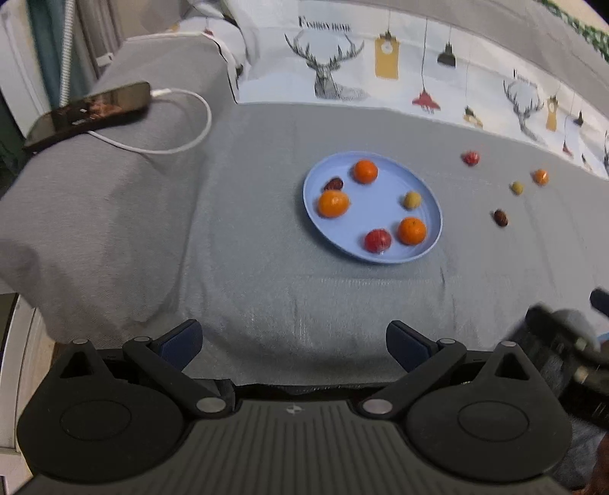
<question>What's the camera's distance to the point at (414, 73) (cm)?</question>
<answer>55.8 centimeters</answer>
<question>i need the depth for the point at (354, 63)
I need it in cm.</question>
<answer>55.4 centimeters</answer>
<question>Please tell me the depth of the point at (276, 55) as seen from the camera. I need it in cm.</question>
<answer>53.2 centimeters</answer>
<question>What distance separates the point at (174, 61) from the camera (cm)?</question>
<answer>31.7 centimeters</answer>
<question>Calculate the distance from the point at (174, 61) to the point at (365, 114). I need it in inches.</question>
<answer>15.3 inches</answer>
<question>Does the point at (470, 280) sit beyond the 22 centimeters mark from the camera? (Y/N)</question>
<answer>Y</answer>
